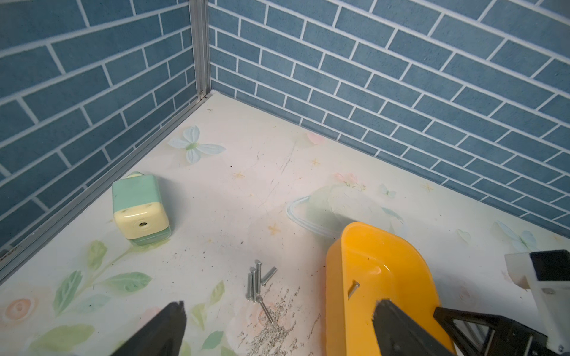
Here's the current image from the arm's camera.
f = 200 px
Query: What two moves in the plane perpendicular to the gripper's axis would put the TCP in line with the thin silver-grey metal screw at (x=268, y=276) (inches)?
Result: Left by 0.6 in, down by 6.6 in.
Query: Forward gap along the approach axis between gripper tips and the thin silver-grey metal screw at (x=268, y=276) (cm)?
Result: About 16.3 cm.
